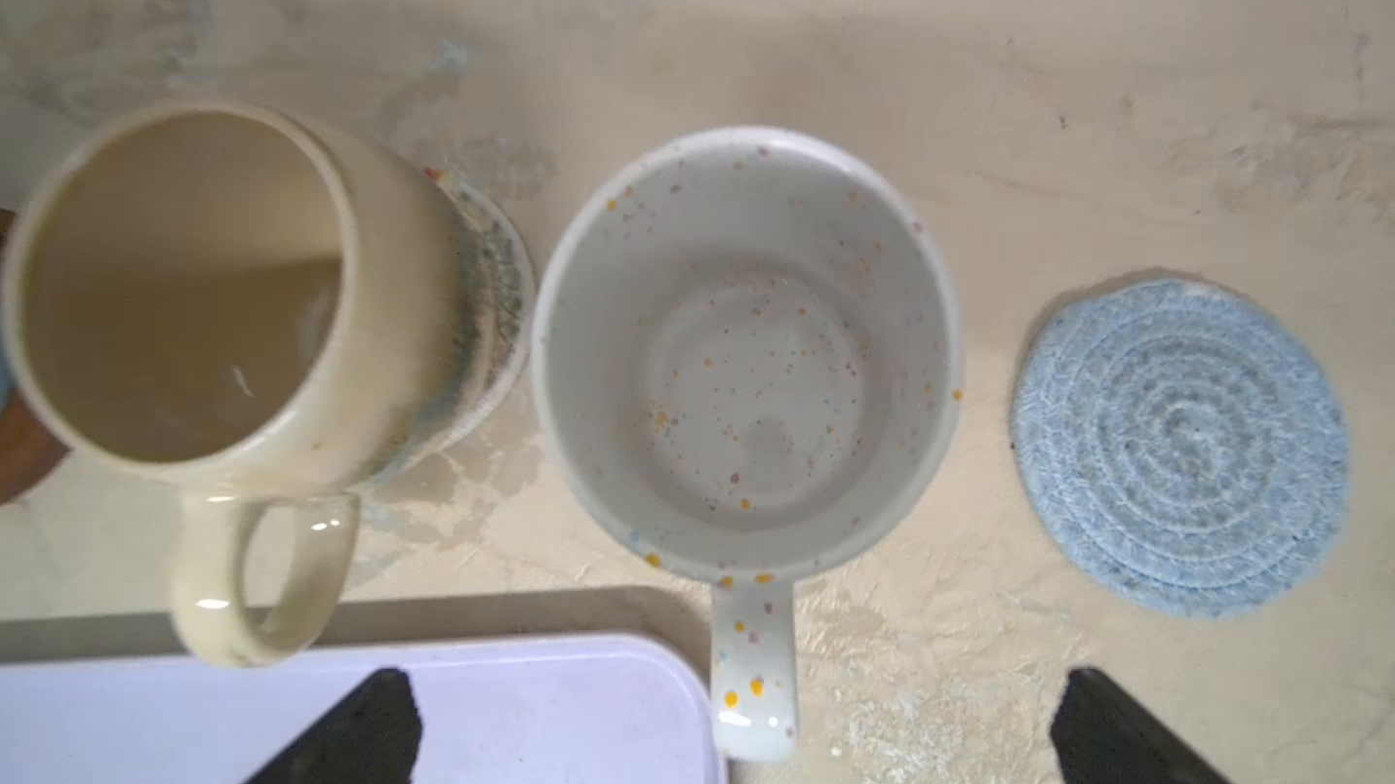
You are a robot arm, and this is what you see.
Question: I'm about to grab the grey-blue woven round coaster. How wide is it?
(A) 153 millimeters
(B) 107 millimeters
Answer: (B)

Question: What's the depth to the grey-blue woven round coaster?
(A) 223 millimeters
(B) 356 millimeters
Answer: (A)

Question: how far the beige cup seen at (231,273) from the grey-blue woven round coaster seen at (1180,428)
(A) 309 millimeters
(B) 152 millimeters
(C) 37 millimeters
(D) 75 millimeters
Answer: (A)

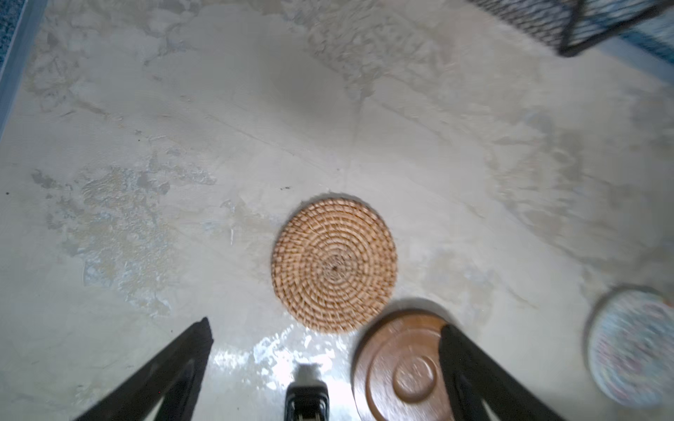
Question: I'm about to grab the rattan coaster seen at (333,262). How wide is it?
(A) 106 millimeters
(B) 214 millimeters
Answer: (A)

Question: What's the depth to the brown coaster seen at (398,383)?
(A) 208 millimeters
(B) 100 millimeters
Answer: (A)

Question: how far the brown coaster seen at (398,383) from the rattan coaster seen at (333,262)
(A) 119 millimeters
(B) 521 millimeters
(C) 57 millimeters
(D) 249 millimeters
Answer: (A)

